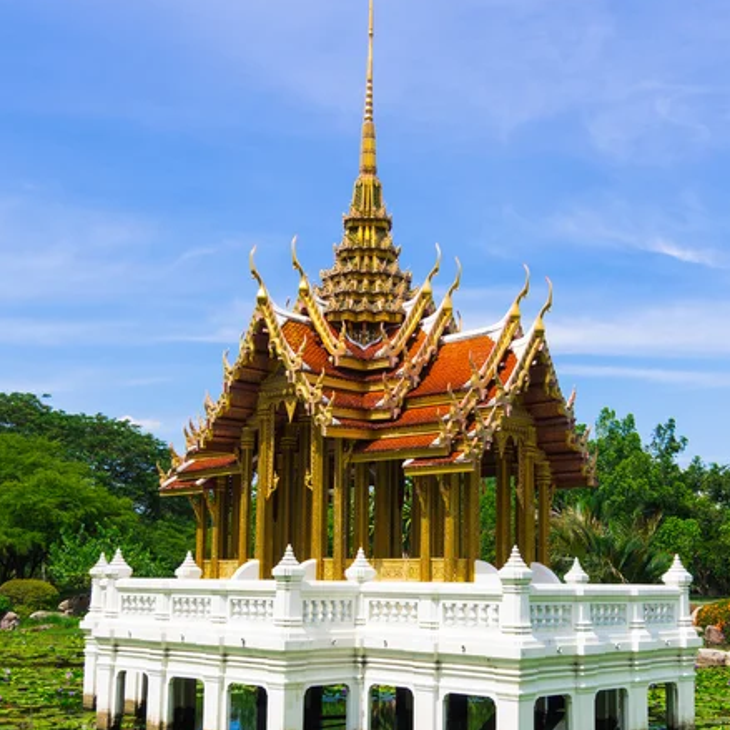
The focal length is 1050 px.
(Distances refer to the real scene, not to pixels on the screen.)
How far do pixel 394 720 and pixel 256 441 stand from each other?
523 centimetres

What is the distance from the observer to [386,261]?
18.7 metres

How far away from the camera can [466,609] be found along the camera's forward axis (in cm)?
1252

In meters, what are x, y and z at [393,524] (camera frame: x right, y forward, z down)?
(0.45, 16.53, 2.52)

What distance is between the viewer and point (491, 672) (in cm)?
1208

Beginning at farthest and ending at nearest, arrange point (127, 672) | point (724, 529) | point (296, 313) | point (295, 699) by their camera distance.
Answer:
point (724, 529)
point (296, 313)
point (127, 672)
point (295, 699)

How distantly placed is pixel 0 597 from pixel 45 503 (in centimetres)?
909

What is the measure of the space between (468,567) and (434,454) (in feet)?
5.40

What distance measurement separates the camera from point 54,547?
47.5 m

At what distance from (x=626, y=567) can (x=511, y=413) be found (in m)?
14.7

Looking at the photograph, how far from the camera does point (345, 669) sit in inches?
527

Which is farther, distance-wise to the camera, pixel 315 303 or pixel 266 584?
pixel 315 303

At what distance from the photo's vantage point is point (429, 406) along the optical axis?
15.7 m

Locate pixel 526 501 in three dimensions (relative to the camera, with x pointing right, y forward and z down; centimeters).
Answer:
(246, 1595, 208)

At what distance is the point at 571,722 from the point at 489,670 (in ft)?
5.32

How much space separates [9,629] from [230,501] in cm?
2430

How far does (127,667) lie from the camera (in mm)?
15447

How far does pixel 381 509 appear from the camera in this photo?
16.5 metres

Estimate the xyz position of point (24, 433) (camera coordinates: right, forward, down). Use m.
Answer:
(-21.55, 67.09, 4.33)

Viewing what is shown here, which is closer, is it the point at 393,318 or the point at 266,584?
the point at 266,584

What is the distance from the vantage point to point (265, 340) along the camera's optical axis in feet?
54.4

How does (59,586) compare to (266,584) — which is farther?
(59,586)

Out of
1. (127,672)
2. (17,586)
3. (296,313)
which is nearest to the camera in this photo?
(127,672)
